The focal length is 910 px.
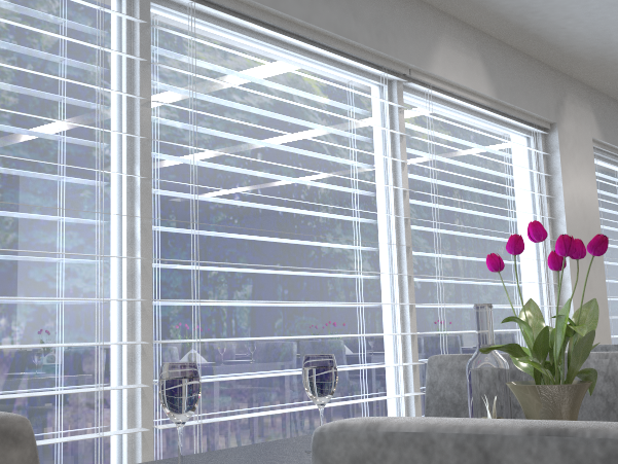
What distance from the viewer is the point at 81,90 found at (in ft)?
9.99

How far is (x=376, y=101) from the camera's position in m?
4.56

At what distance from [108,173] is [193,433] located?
994mm

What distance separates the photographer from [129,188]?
10.3 ft

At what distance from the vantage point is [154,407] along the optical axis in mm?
3187

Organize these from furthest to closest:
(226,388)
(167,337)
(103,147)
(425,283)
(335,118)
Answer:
(425,283)
(335,118)
(226,388)
(167,337)
(103,147)

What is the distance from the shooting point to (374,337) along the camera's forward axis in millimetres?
4328

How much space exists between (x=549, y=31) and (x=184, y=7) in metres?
2.66

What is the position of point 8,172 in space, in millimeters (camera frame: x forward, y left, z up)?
(2785, 934, 185)

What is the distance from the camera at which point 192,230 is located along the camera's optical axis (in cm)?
342

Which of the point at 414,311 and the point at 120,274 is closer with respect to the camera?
the point at 120,274

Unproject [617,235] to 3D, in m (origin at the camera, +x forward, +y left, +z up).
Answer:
(7.17, -2.38, -0.02)

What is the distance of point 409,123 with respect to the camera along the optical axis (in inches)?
189

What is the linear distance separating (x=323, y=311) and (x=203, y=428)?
2.89 feet

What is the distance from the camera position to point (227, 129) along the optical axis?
3.63 metres

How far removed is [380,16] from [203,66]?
1171mm

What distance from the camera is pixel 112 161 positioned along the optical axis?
313 centimetres

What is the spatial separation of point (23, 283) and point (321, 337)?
1552 millimetres

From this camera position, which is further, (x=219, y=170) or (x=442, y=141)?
(x=442, y=141)

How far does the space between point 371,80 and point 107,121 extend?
1735 mm

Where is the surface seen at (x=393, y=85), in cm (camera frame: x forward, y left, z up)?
(459, -43, 74)

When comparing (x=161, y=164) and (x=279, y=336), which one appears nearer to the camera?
(x=161, y=164)

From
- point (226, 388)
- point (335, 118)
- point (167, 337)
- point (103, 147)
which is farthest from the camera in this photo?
point (335, 118)
